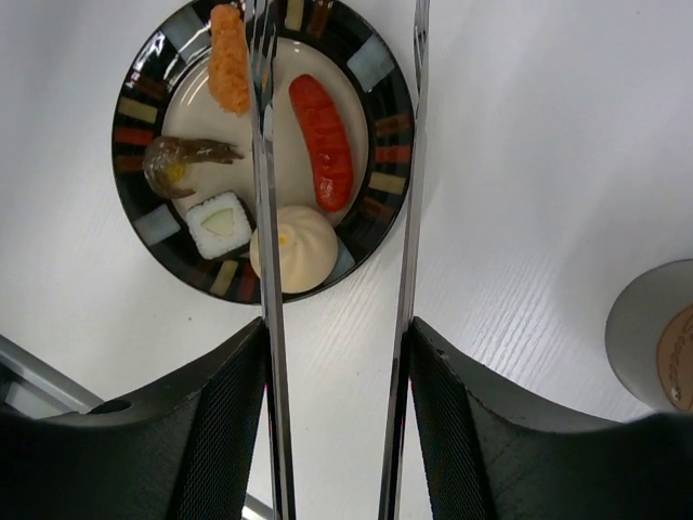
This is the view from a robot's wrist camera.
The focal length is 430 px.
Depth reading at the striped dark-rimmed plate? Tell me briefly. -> About 0.279 m from the camera.
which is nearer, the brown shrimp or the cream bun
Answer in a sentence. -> I'd say the cream bun.
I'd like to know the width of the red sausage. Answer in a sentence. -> My estimate is 0.027 m.
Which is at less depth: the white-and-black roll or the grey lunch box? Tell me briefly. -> The grey lunch box, it seems.
